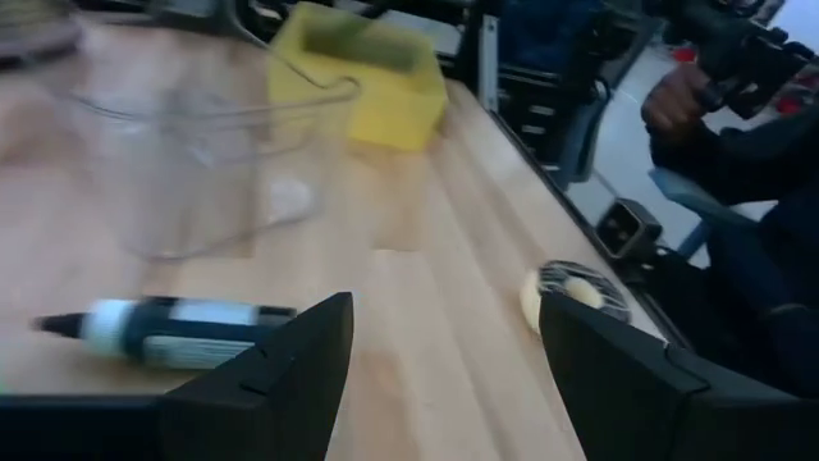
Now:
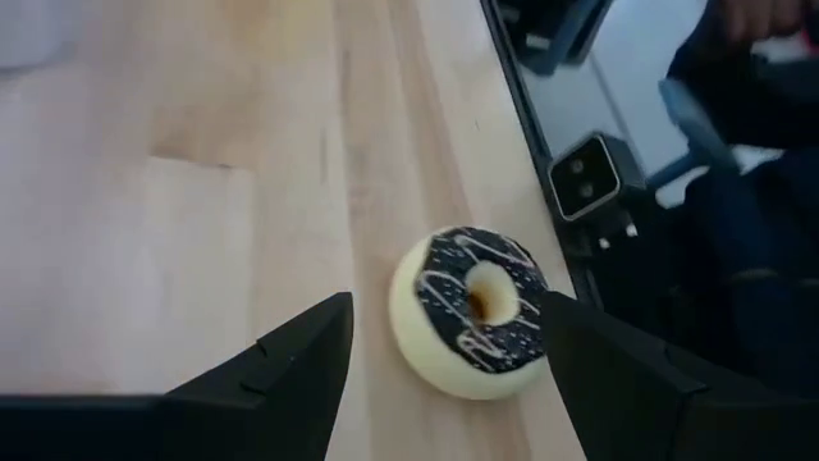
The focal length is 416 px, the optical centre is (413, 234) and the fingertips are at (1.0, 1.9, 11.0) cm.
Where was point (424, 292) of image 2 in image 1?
[544, 291]
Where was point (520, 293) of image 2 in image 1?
[601, 292]
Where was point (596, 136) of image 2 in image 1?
[618, 200]
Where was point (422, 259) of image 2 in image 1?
[537, 276]
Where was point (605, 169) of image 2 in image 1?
[630, 219]
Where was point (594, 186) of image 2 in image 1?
[627, 232]
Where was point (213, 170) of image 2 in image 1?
[403, 253]
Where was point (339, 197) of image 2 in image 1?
[471, 259]
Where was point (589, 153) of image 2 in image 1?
[616, 212]
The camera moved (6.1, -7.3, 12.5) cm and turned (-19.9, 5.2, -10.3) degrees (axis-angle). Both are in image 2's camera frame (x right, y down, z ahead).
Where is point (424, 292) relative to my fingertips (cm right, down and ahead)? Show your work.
Same point in image 1: (544, 291)
Lens distortion: small
With the camera's turn undone = (544, 291) rotated by (19.9, -5.2, 10.3) degrees = (505, 165)
Parallax in y = 165 − 292 = -127 px
Pixels from centre = 165 − 234 = -69 px
Depth = (focal length × move down − pixels from centre × move ahead) / parallax = (416 × (-7.3) − (-69) × 12.5) / (-127) = (-3036.8 − (-862.5)) / (-127) = -2174.3 / (-127) = 17.1 cm
Right of the camera = (x − centre x) × depth / focal length = (424 − 413) × 17.1 / 416 = 0.5 cm
Down from the camera = (y − centre y) × depth / focal length = (292 − 234) × 17.1 / 416 = 2.4 cm
From the fingertips = (right, down, depth) − fingertips = (0.5, 2.4, 17.1) − (1.0, 1.9, 11.0) = (-0.5, 0.5, 6.1) cm
Is that point where the fingertips would close? no
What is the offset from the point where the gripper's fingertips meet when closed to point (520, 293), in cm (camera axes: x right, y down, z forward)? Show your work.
Same point in image 1: (601, 292)
Lens distortion: small
With the camera's turn undone = (601, 292) rotated by (19.9, -5.2, 10.3) degrees = (557, 176)
Parallax in y = 176 − 293 = -117 px
Pixels from centre = 176 − 234 = -58 px
Depth = (focal length × move down − pixels from centre × move ahead) / parallax = (416 × (-7.3) − (-58) × 12.5) / (-117) = (-3036.8 − (-725)) / (-117) = -2311.8 / (-117) = 19.8 cm
Right of the camera = (x − centre x) × depth / focal length = (520 − 413) × 19.8 / 416 = 5.1 cm
Down from the camera = (y − centre y) × depth / focal length = (293 − 234) × 19.8 / 416 = 2.8 cm
From the fingertips = (right, down, depth) − fingertips = (5.1, 2.8, 19.8) − (1.0, 1.9, 11.0) = (4.1, 0.9, 8.8) cm
Is that point where the fingertips would close? no
